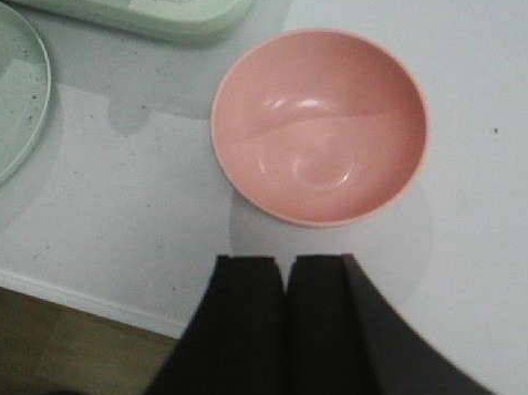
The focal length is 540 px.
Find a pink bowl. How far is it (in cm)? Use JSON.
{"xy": [319, 124], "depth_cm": 39.1}
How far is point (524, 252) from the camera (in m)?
0.362
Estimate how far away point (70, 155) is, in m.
0.390
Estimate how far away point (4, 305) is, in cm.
112.9
